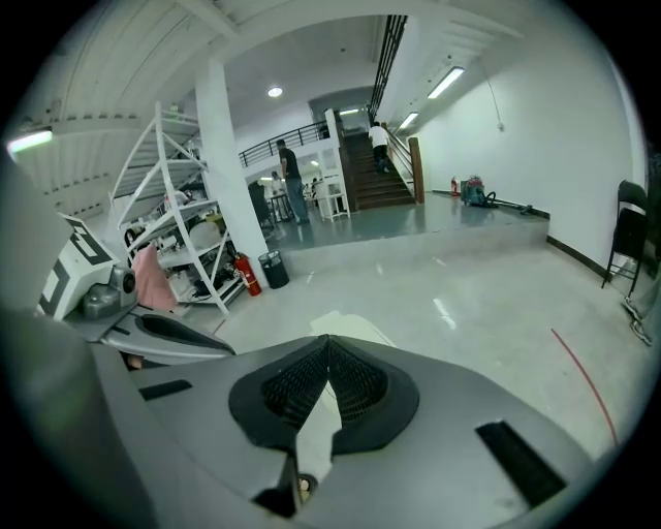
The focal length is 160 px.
Q1. Of point x=264, y=323 and point x=413, y=168, which one is farther from the camera?
A1. point x=413, y=168

Q2. Which is the more distant of point x=335, y=307 and point x=249, y=256?
A2. point x=249, y=256

Q3. Tell me how far into the scene point x=368, y=268 sits, measured from the camera. Roughly is fine.
A3. about 1.5 m

Q4. What's the depth to point x=266, y=291? Roughly is fine.
A4. about 1.5 m

Q5. How far into the scene is point x=462, y=215, counting from the camera? Roughly is fine.
A5. about 1.6 m

Q6. How far is it from point x=249, y=256 over to point x=335, y=307? Roughly is fine.
A6. about 1.0 m

Q7. Point x=368, y=268 and point x=462, y=215: distance? Roughly is fine.
A7. about 1.4 m

